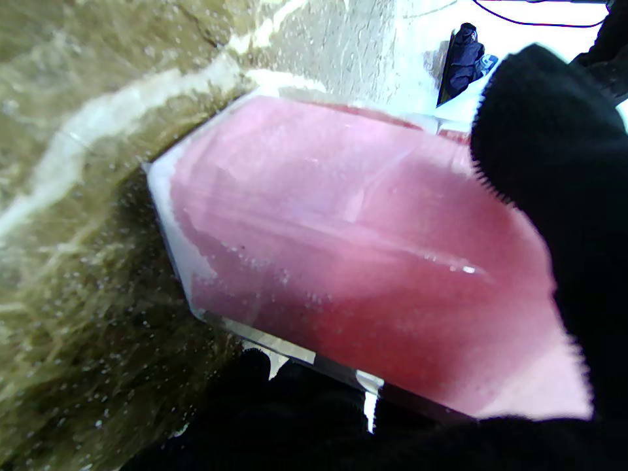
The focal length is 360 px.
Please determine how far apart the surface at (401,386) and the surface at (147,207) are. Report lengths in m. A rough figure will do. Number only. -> 0.08
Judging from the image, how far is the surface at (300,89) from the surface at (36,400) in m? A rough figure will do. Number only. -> 0.13
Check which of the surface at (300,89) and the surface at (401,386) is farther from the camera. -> surface at (300,89)
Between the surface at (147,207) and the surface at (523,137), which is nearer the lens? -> surface at (523,137)
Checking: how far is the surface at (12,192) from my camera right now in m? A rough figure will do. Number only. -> 0.06
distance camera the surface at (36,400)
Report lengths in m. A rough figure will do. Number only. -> 0.08
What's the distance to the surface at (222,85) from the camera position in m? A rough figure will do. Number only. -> 0.10
